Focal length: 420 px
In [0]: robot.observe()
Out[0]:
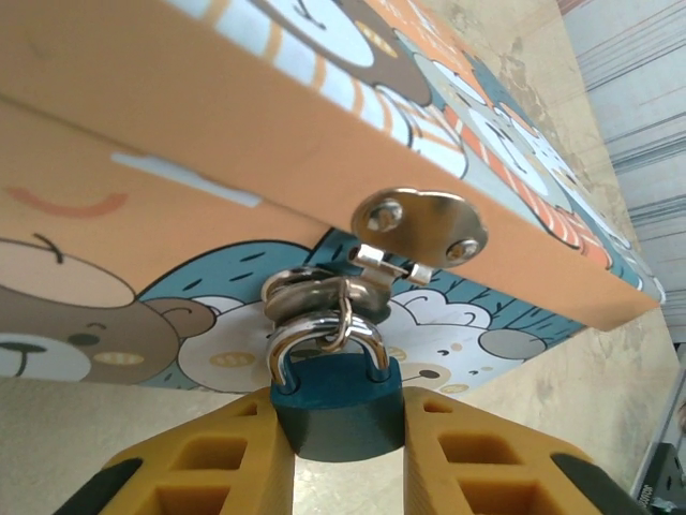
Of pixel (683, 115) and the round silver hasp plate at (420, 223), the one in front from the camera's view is the round silver hasp plate at (420, 223).
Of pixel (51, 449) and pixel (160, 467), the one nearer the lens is pixel (160, 467).
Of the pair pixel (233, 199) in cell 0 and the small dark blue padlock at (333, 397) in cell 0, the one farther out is the small dark blue padlock at (333, 397) in cell 0.
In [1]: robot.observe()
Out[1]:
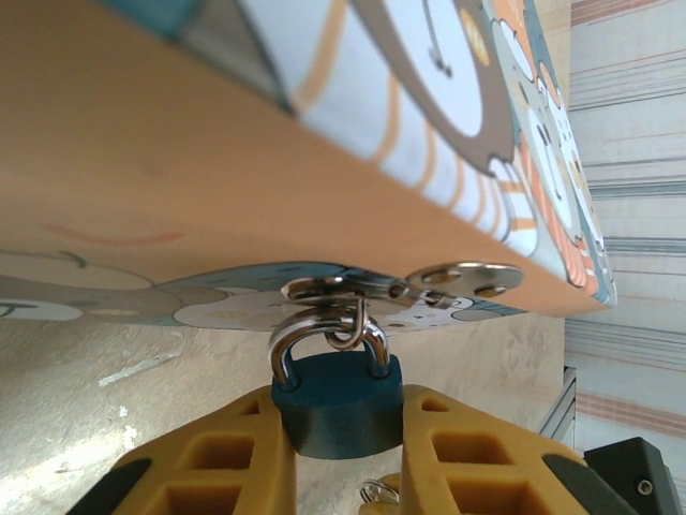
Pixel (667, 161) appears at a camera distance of 20 in.
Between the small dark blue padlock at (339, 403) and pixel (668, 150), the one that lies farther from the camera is pixel (668, 150).
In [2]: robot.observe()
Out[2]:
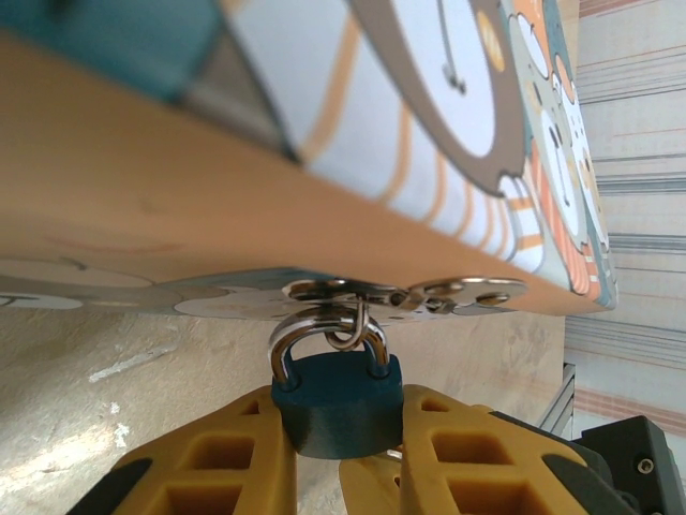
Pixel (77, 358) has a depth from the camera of 4 in.
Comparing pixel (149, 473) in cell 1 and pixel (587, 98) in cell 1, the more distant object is pixel (587, 98) in cell 1.
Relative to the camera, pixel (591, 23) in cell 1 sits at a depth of 21 in.
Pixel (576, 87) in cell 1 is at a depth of 21 in.
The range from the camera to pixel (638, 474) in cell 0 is 14 in.
